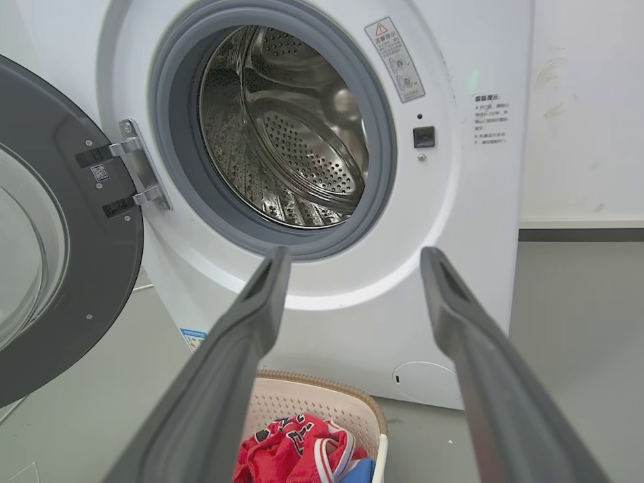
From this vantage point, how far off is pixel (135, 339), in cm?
98
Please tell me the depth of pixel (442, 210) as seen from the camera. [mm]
381
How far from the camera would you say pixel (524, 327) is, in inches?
27
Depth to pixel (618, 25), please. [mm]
630
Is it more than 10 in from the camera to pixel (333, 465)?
Yes.
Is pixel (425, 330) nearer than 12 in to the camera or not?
No.
